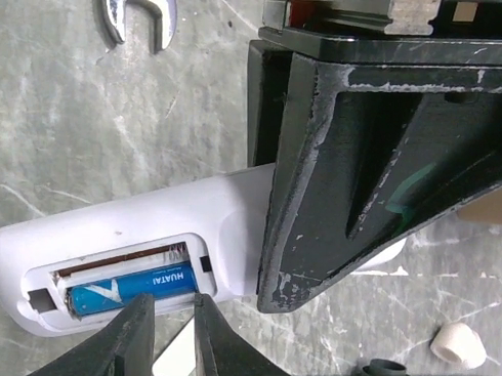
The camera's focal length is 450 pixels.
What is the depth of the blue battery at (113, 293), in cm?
15.1
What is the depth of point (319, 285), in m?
0.139
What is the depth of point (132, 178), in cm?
27.0
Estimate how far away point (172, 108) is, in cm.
28.2
